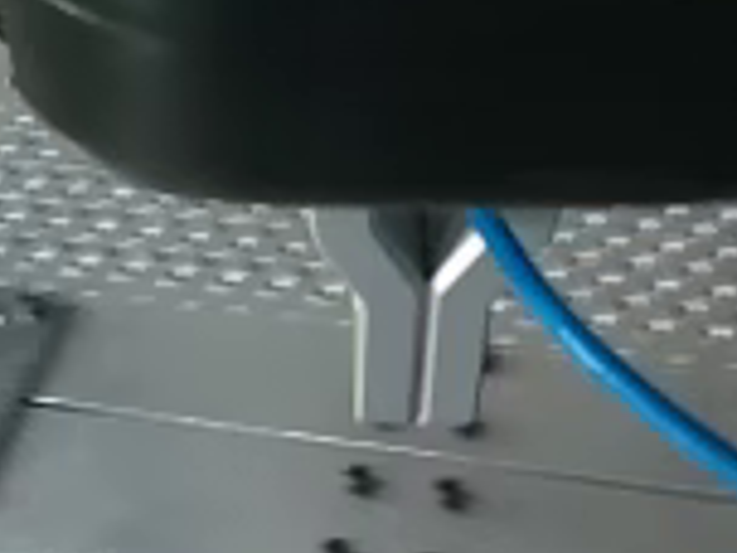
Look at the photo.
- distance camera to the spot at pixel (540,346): 52cm.
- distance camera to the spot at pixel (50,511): 49cm.
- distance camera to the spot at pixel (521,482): 48cm.
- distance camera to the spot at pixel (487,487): 48cm.
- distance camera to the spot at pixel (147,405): 52cm.
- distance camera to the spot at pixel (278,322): 54cm.
